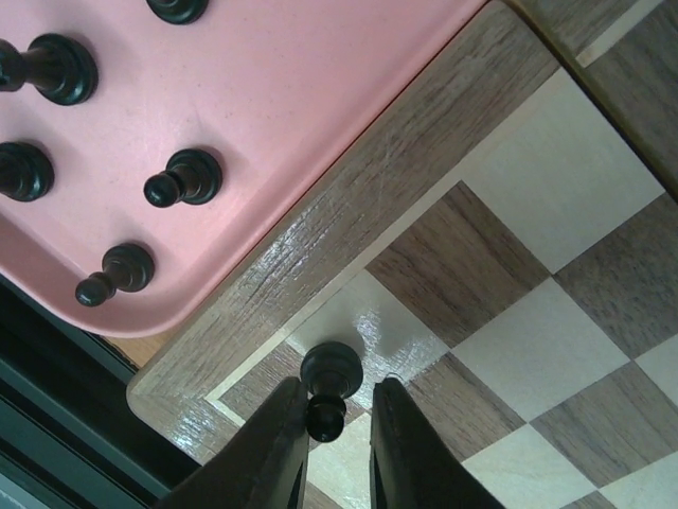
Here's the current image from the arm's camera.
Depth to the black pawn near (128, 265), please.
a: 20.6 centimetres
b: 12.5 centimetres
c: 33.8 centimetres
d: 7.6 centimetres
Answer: b
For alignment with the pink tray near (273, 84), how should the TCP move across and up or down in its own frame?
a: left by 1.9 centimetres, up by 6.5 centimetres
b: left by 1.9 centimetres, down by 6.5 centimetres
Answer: a
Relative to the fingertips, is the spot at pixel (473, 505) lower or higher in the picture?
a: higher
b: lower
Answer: b
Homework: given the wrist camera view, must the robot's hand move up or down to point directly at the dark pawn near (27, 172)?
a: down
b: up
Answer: b
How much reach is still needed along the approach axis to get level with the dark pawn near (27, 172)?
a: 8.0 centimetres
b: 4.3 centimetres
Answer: b
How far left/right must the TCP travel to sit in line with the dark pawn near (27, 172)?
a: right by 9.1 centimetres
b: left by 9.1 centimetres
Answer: b
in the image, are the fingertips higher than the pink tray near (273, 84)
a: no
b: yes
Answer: a
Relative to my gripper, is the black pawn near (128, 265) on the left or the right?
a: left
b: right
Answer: a
